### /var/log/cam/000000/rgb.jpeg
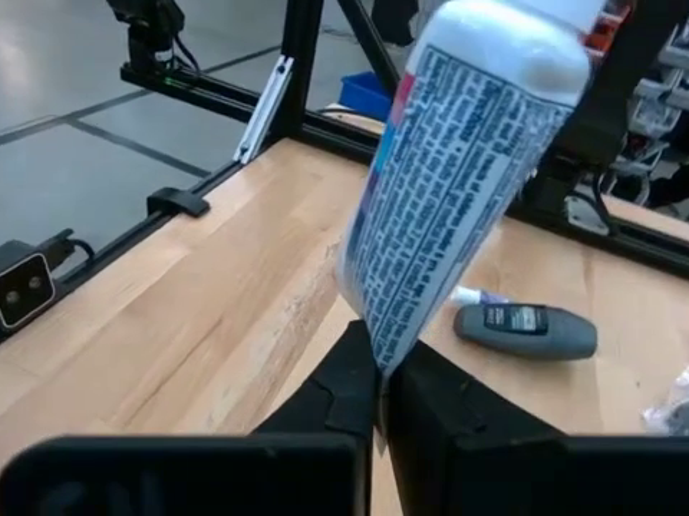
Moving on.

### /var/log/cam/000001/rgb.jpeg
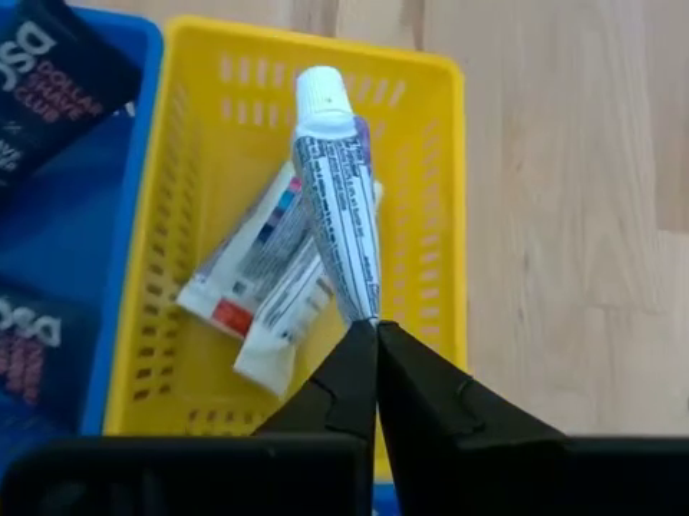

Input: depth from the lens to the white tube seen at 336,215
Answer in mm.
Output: 123 millimeters.
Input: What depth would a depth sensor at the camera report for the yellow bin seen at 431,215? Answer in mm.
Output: 184 millimeters.
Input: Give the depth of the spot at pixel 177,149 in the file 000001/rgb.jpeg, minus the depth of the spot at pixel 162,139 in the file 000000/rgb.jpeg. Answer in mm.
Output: -2191 millimeters.
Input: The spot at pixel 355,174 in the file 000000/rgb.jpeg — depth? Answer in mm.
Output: 616 millimeters.
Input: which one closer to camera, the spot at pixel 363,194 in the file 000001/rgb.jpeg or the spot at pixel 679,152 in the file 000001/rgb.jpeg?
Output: The spot at pixel 363,194 in the file 000001/rgb.jpeg.
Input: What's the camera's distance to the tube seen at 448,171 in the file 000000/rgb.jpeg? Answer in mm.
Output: 70 millimeters.
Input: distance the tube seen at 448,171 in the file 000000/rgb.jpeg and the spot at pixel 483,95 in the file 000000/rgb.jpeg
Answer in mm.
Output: 11 millimeters.
